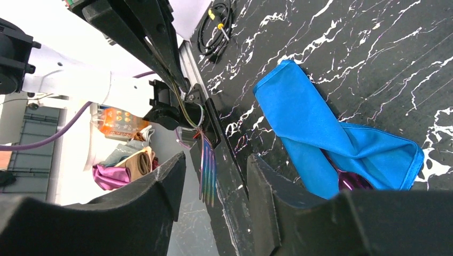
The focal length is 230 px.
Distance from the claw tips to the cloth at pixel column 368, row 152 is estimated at 19.6 centimeters.
